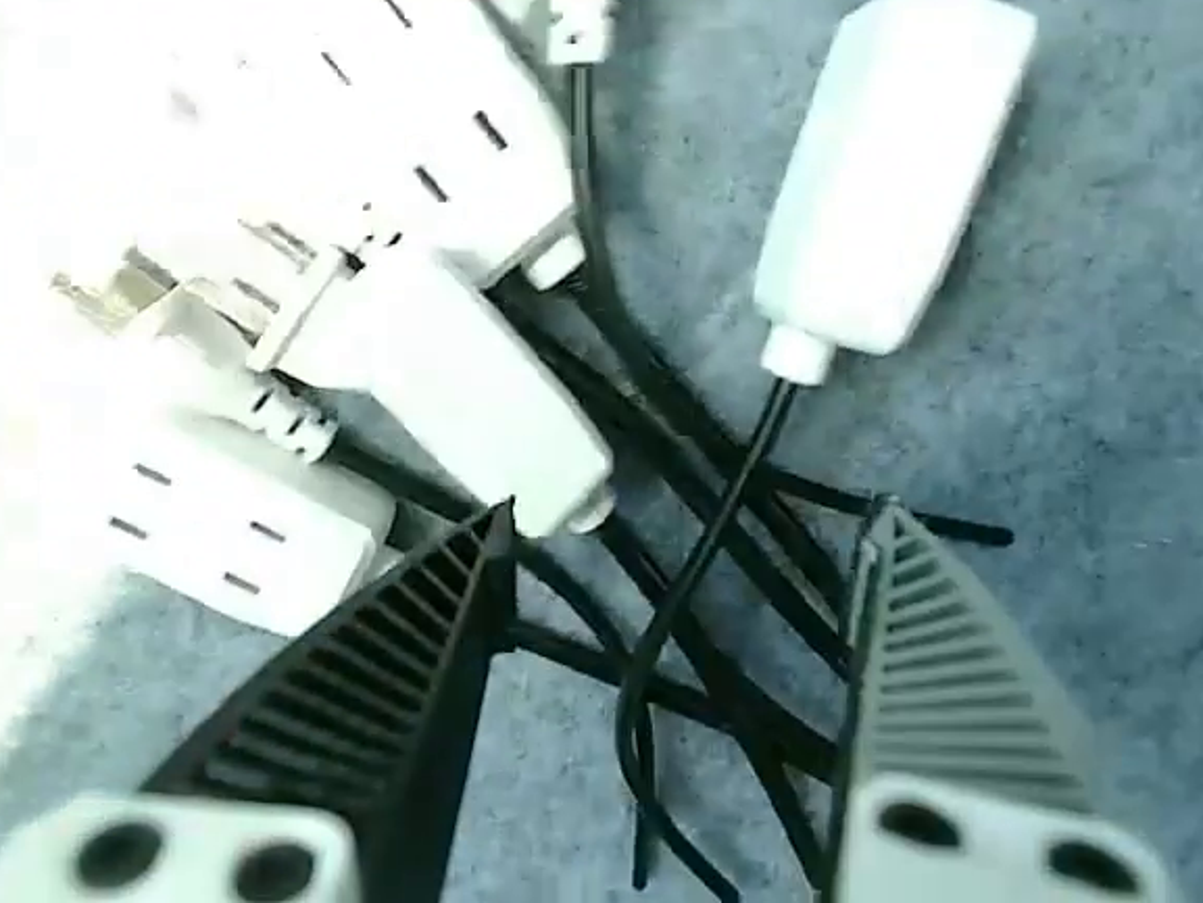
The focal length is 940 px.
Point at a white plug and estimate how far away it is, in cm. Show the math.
Position in the image: (926, 63)
Edges: (794, 150), (966, 219)
Size in the image = √((966 - 794)² + (219 - 150)²) = 185 px
Real size ≈ 2.6 cm
Depth = focal length × real size / size in the image = 940 × 2.6 / 185 = 13.2 cm
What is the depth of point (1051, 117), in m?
0.147
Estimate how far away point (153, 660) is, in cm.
19.5
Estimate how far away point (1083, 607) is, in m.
0.172
